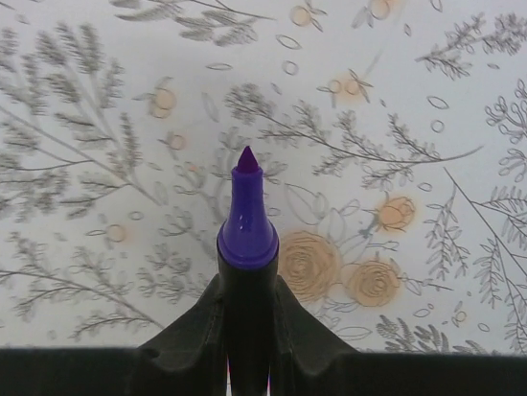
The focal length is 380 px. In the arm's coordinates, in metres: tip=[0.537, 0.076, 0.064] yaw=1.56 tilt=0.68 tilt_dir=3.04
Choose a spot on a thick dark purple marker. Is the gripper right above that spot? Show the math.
Thick dark purple marker: pixel (248, 242)
Where the gripper would land: (250, 282)
Offset right in the picture ≈ -0.003 m
Offset up in the picture ≈ 0.027 m
Picture right, in the arm's axes = (cos(yaw), sin(yaw)) = (cos(1.56), sin(1.56)) = (0.011, 1.000)
Picture up, in the arm's axes = (-sin(yaw), cos(yaw)) = (-1.000, 0.011)
Move = offset right × picture right + offset up × picture up = -0.003 × (0.011, 1.000) + 0.027 × (-1.000, 0.011) = (-0.027, -0.003) m
Target = tip + move = (0.537, 0.076) + (-0.027, -0.003) = (0.510, 0.073) m
Length of the move = √((-0.027)² + (-0.003)²) = 0.027 m
Lined up (within 0.02 m)? 0.027 ≥ 0.02, so no
